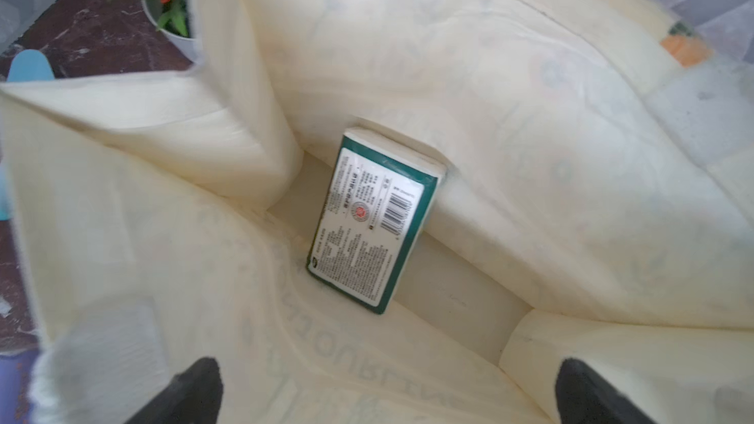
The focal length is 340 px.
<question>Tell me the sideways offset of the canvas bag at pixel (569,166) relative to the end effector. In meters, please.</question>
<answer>0.11 to the right</answer>
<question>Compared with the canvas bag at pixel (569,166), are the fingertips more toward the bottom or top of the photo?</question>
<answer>bottom</answer>
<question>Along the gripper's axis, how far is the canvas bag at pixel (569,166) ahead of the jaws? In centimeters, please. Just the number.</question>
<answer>13</answer>
